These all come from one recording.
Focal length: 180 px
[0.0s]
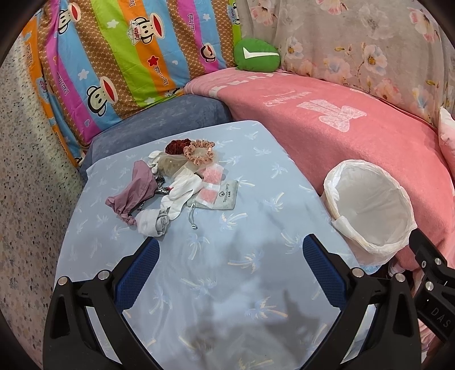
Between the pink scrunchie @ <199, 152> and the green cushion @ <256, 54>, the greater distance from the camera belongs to the green cushion.
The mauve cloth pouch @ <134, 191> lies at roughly 32.5 cm from the camera.
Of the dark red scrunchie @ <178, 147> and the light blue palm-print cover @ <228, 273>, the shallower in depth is the light blue palm-print cover.
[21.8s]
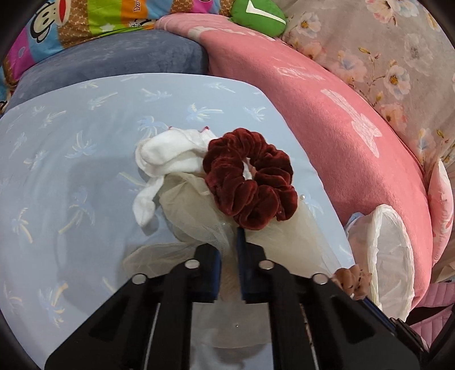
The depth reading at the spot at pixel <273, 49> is 47.6 cm.
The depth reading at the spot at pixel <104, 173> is 14.0 cm.
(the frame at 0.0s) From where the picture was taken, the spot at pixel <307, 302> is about 19.6 cm away.
